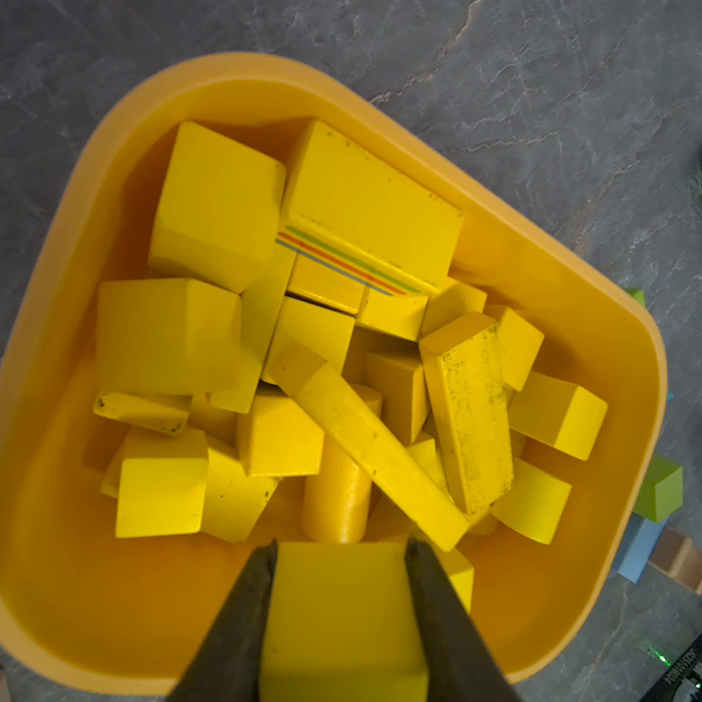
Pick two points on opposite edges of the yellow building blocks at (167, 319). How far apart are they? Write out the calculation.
Real size: about 2.9 cm
Edges: (167, 279), (167, 393)
Apparent size = 393 - 279 = 114 px
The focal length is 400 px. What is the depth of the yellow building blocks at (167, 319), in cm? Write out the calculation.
Distance = focal length * real size / apparent size = 400 * 2.9 / 114 = 10.2 cm
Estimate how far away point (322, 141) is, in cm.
11.0
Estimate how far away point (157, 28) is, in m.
0.142
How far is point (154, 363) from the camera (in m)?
0.108
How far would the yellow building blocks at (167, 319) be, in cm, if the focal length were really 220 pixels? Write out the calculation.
Distance = focal length * real size / apparent size = 220 * 2.9 / 114 = 5.6 cm
